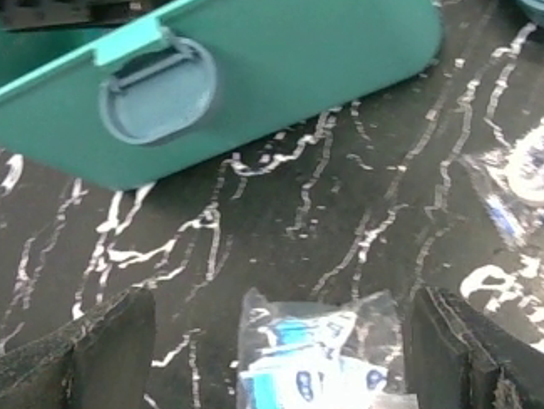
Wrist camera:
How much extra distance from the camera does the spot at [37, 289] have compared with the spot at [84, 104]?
Approx. 11.3 cm.
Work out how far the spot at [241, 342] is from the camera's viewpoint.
Approx. 31.2 cm.
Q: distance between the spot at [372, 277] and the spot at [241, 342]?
Approx. 6.9 cm.
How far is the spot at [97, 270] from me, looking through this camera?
Approx. 37.8 cm.
